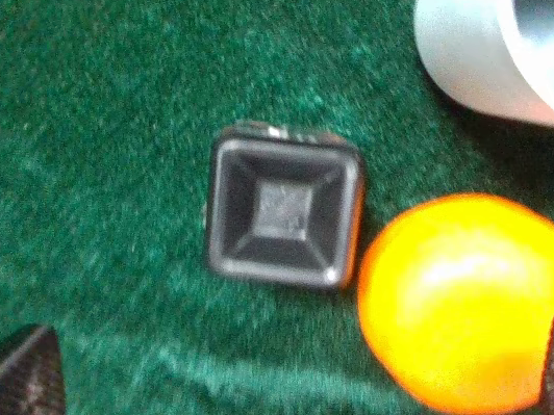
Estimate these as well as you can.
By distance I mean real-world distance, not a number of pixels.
line length point (284, 222) to point (4, 189): 12.6 cm
distance camera to point (539, 221): 20.0 cm
depth to point (4, 189): 24.0 cm
farther object (point (529, 127) | point (284, 222)): point (529, 127)
